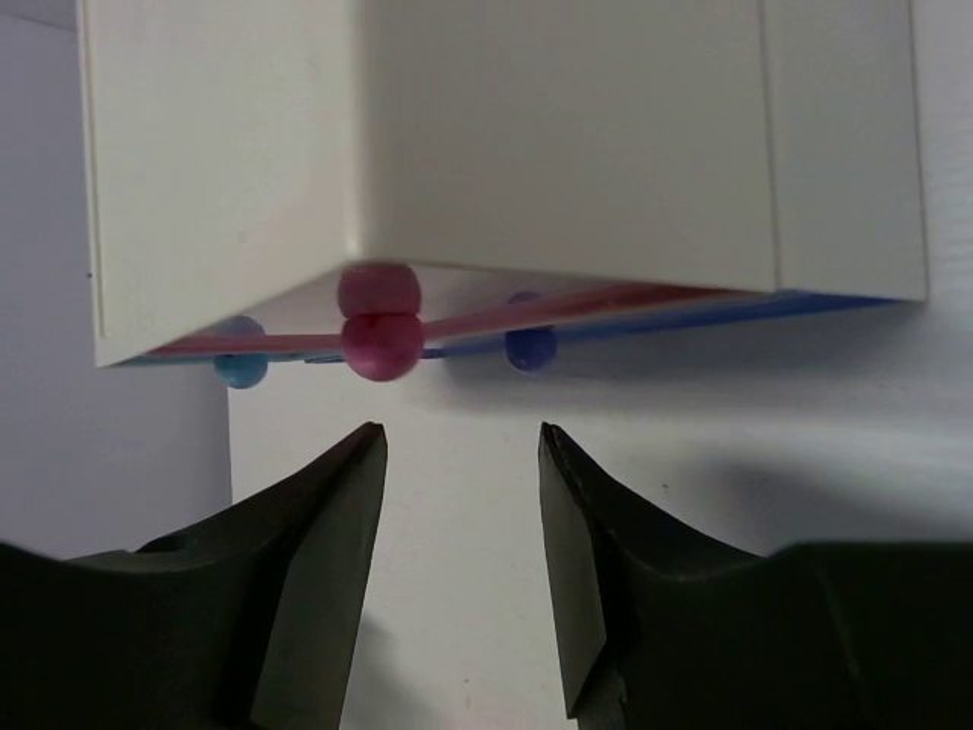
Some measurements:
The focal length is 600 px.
Prompt: am I lined up on the dark blue knob at (528, 347) to within 0.049 m
Response: Yes.

Prompt: side-to-side offset of the light blue knob at (240, 367) from fingertips
No need to be exact.
Response: Left by 0.09 m.

Prompt: distance from fingertips to the pink knob at (382, 342)? No need to be exact.
Response: Approx. 0.03 m.

Prompt: At what distance from the camera does the dark blue knob at (528, 347) appear? No need to be exact.
Response: Approx. 0.21 m.

